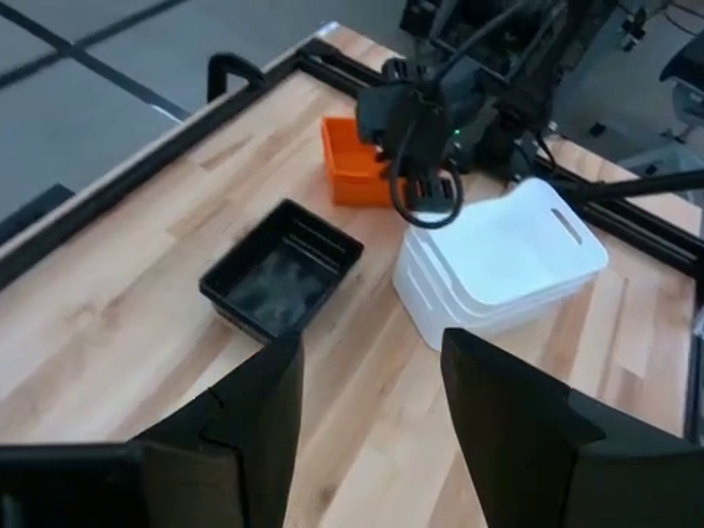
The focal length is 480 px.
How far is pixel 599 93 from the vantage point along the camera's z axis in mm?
2815

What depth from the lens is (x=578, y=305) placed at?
2.217 feet

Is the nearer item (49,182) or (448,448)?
(448,448)

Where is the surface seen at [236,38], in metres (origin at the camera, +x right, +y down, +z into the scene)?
(-0.582, -1.132, 2.363)

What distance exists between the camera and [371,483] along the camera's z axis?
46.2 centimetres

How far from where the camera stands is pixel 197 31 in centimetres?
231.9

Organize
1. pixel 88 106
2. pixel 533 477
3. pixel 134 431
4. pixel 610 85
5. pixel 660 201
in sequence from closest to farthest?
pixel 533 477 < pixel 134 431 < pixel 660 201 < pixel 88 106 < pixel 610 85

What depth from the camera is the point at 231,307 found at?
1.565ft

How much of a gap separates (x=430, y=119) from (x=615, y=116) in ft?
9.076

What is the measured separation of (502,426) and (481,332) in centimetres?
46.5

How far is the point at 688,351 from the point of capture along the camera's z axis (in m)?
0.677

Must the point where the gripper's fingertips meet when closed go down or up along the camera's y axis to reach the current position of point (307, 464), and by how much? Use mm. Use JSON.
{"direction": "down", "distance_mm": 175}

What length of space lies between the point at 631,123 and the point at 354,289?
8.933 feet

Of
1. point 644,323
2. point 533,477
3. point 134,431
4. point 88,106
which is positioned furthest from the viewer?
point 88,106

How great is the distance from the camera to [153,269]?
1.767 ft

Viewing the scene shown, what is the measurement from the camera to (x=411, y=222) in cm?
46.9

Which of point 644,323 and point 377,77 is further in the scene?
point 377,77

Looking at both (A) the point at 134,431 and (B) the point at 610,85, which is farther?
(B) the point at 610,85

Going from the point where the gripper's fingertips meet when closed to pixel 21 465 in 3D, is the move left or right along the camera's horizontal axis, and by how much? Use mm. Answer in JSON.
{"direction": "left", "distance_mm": 29}

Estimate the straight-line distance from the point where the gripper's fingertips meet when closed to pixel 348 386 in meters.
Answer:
0.420

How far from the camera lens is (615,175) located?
87.8cm

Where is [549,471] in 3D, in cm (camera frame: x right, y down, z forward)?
(2.6, 2.8, 6.4)

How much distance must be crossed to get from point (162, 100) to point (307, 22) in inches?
41.84

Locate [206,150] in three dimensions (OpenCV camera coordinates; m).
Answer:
(-0.209, -0.162, 0.670)

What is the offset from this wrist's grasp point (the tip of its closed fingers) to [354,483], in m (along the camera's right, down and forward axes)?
(-0.003, 0.192, 0.348)

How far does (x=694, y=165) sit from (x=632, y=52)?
1.214m

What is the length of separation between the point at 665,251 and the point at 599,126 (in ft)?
6.963
